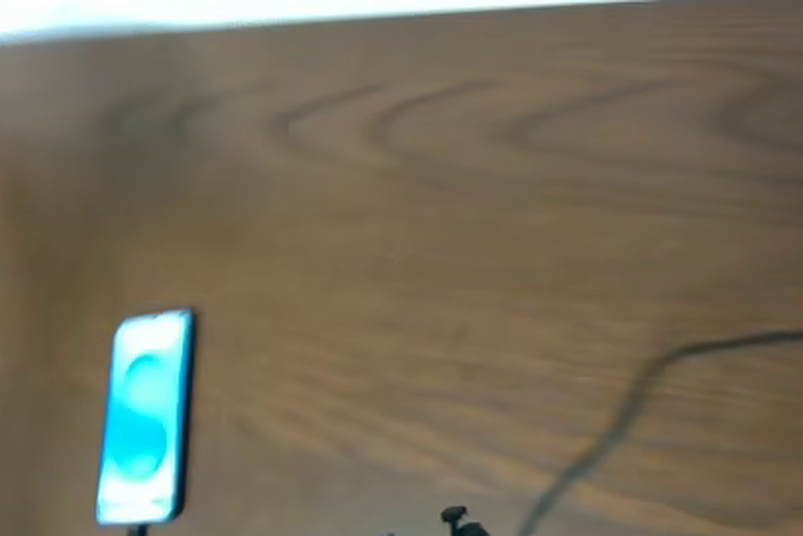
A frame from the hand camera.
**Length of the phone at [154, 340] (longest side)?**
15.8 cm

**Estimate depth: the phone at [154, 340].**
49.5 cm

